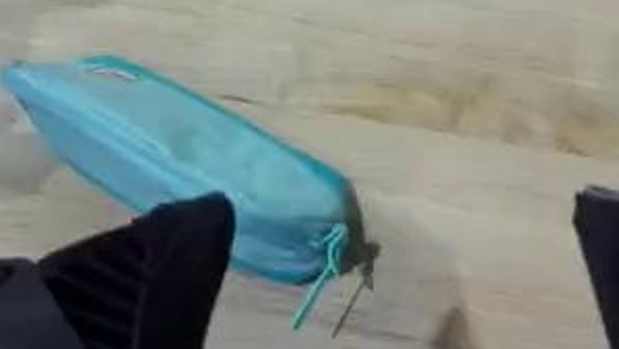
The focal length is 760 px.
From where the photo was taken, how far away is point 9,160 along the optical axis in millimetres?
556

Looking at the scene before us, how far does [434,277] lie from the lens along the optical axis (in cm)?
45.2

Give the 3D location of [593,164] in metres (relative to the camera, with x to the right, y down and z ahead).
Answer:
(0.174, -0.006, 0.446)

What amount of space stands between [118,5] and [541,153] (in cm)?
32.7

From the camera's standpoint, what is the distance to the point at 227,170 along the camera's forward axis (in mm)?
426

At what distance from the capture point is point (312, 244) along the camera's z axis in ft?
1.397

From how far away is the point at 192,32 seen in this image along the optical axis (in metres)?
0.550

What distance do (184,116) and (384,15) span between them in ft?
0.520

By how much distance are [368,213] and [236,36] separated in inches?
6.46

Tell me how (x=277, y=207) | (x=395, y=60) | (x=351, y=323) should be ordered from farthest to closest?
1. (x=395, y=60)
2. (x=351, y=323)
3. (x=277, y=207)

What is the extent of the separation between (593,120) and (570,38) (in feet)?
0.194

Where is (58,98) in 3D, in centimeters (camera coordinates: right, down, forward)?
(-14.2, -4.4, 45.1)

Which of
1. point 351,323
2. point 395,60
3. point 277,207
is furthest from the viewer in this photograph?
point 395,60

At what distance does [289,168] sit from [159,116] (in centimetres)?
7.9

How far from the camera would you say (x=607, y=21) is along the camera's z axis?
0.470 metres

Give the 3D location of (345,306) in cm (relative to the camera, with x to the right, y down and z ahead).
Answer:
(2.3, 8.0, 46.1)

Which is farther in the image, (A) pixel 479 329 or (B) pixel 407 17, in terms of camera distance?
(B) pixel 407 17

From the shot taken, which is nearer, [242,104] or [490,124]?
[490,124]

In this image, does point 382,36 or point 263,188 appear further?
point 382,36

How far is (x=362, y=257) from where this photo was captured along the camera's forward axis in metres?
0.468

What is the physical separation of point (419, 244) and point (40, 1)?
0.347 m

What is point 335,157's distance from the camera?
1.614 ft

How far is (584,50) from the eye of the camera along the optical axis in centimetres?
46.9
